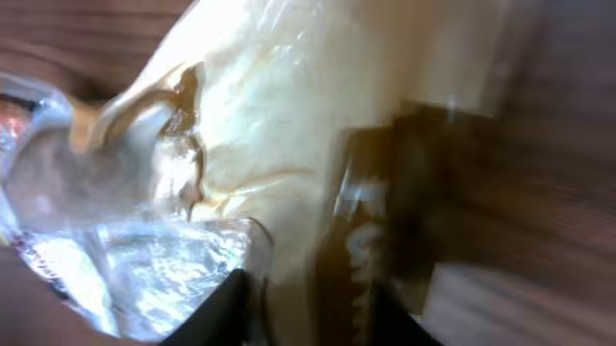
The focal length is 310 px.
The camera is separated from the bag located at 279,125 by 9.5 centimeters.
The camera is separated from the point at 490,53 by 7.3 centimeters.
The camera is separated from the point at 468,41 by 7.4 centimeters.
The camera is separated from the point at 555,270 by 8.3 centimeters.
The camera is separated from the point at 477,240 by 8.9 centimeters.
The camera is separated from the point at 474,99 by 7.7 centimeters.
